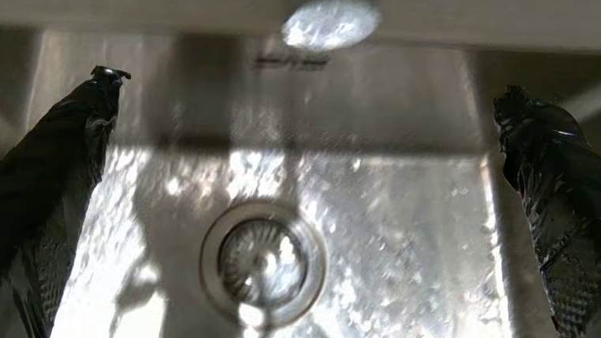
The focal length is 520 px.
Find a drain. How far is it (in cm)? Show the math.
Position in the image: (262, 252)
Edges: (202, 253), (323, 276)
Apparent span = sqrt((323 - 202)^2 + (276 - 253)^2) = 123 px
Real span: about 11.2 cm
Depth = focal length * real span / apparent span = 520 * 11.2 / 123 = 47.3 cm
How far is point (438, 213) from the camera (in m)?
0.493
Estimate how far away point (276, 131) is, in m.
0.453
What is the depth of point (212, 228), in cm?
47.5
